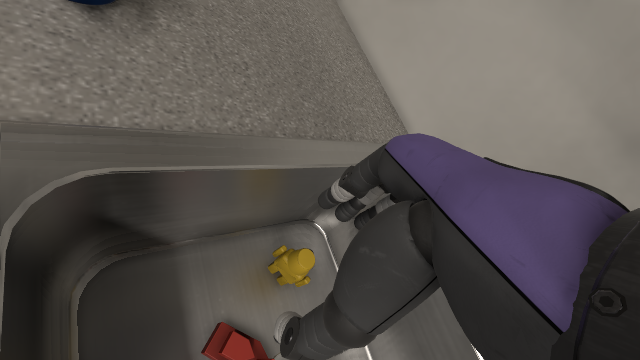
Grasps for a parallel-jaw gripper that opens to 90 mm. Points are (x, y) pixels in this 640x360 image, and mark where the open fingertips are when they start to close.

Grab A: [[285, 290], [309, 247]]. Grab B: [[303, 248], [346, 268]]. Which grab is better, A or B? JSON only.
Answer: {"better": "A", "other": "finger_hits_object"}

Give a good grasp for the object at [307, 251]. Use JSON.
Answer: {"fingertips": [[285, 290], [304, 244]]}

